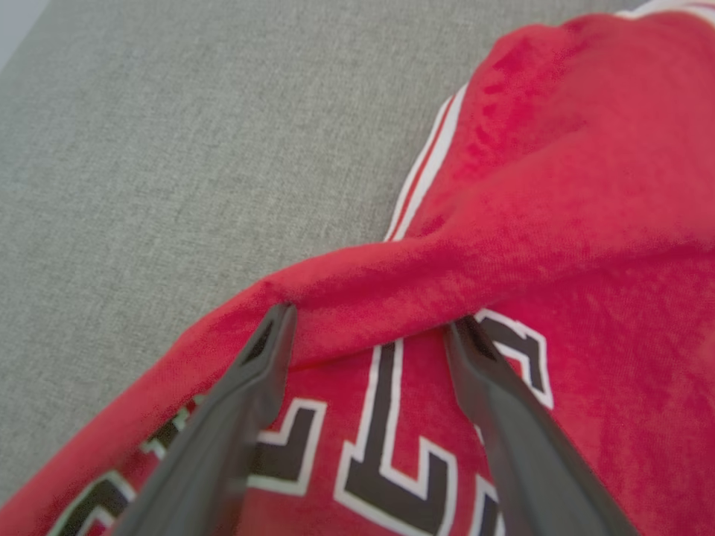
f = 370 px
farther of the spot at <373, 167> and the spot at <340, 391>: the spot at <373, 167>
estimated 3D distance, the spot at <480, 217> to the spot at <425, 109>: 0.07 m
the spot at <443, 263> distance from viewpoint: 0.09 m
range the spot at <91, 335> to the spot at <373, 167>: 0.12 m
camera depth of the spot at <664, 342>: 0.10 m
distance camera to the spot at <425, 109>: 0.14 m
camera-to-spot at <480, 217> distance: 0.09 m
